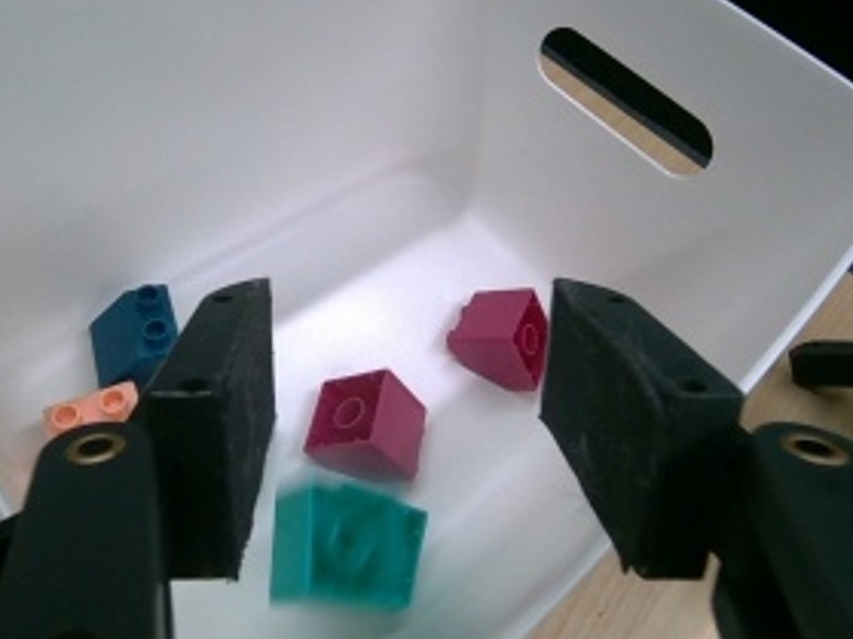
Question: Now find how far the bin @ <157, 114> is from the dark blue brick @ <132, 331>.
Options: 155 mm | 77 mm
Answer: 77 mm

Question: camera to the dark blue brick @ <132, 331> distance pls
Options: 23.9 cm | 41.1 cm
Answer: 23.9 cm

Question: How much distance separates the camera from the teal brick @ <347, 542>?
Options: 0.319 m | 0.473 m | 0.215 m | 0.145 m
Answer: 0.215 m

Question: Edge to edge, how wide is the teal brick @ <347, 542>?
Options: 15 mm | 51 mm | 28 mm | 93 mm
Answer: 51 mm

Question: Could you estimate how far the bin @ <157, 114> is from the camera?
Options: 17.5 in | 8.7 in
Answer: 8.7 in

